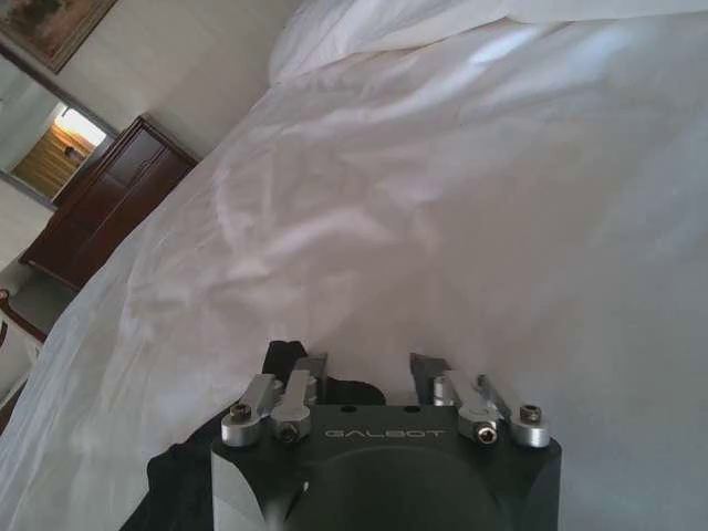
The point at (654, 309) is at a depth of 15.9 centimeters.
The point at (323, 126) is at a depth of 57.6 centimeters.
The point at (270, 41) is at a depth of 302.7 centimeters.
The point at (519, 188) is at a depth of 25.3 centimeters.
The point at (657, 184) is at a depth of 18.9 centimeters.
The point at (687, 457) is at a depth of 13.0 centimeters.
